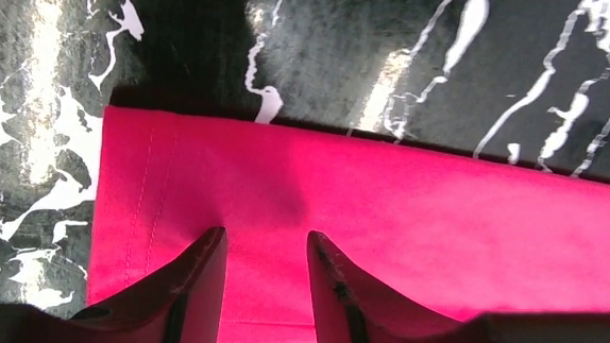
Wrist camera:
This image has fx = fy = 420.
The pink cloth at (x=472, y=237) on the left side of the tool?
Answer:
Nope
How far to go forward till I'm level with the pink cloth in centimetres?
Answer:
2.1
